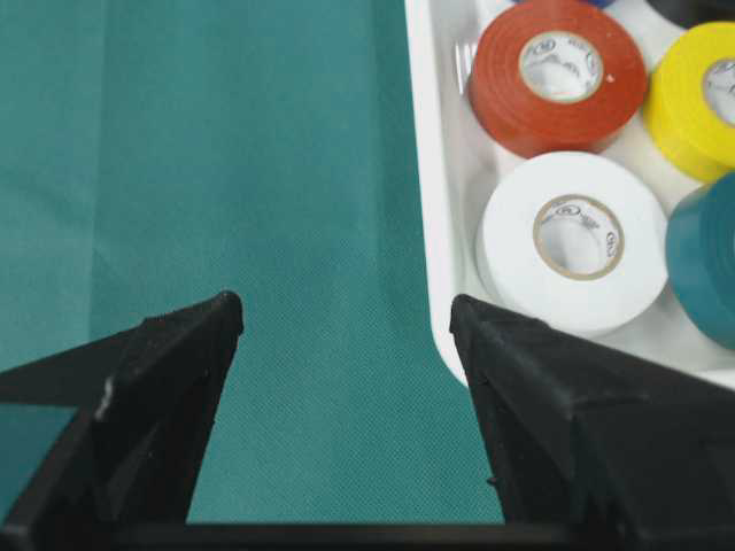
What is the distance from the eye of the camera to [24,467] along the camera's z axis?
78 mm

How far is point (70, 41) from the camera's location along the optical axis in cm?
34.0

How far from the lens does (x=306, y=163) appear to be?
32.6 centimetres

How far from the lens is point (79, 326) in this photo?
29.8 centimetres

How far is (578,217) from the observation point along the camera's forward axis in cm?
31.7

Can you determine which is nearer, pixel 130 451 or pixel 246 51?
pixel 130 451

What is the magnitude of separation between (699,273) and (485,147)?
105 mm

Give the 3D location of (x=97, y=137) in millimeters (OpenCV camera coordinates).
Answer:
(-116, -65, 325)

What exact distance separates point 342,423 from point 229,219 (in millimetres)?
98

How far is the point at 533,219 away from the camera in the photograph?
300 mm

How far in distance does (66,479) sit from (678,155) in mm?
309

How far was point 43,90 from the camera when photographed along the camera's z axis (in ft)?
1.09

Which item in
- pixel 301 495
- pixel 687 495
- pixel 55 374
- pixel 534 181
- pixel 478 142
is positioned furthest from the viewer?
pixel 478 142

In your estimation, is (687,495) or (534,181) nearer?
(687,495)

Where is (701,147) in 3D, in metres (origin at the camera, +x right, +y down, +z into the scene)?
(0.143, -0.059, 0.315)

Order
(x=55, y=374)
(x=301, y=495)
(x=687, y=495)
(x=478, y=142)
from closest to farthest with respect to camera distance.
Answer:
(x=687, y=495) → (x=55, y=374) → (x=301, y=495) → (x=478, y=142)

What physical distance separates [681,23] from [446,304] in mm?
201

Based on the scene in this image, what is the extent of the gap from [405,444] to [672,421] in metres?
0.21

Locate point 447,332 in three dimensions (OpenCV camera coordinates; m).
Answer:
(0.030, 0.016, 0.263)

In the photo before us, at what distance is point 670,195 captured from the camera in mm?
327

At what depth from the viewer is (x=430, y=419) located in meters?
0.29

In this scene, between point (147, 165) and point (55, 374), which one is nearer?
point (55, 374)
